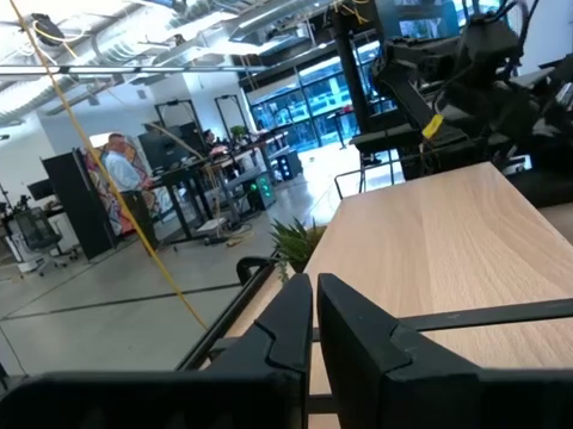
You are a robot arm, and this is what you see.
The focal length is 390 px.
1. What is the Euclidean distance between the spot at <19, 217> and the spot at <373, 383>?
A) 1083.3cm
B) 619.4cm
B) 619.4cm
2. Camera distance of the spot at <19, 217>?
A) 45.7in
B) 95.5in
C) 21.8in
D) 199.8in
D) 199.8in
